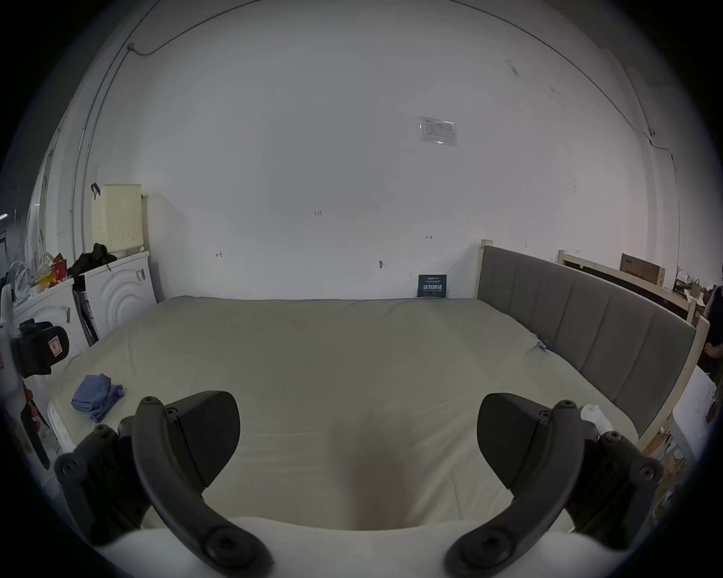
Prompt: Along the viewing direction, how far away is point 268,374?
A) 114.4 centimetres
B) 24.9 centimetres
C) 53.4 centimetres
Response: C) 53.4 centimetres

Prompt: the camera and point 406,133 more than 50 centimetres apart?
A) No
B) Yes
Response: B) Yes

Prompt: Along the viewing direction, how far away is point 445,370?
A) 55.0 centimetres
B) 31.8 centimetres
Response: A) 55.0 centimetres

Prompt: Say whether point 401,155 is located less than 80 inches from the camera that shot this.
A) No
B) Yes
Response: B) Yes

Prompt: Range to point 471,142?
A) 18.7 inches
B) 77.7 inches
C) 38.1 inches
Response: C) 38.1 inches

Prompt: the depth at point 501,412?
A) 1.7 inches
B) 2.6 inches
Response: B) 2.6 inches

